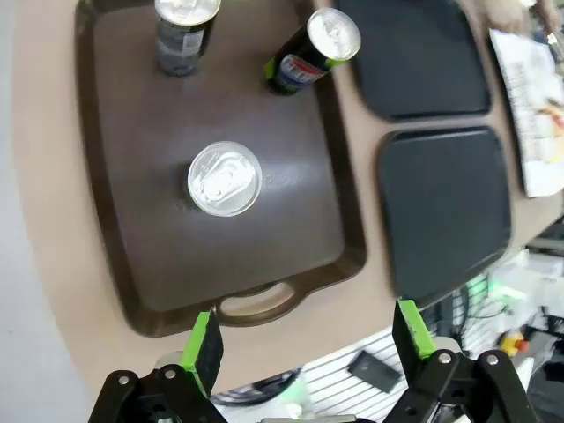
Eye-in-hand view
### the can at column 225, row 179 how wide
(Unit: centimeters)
5 centimeters

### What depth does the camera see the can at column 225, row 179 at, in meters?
0.22 meters

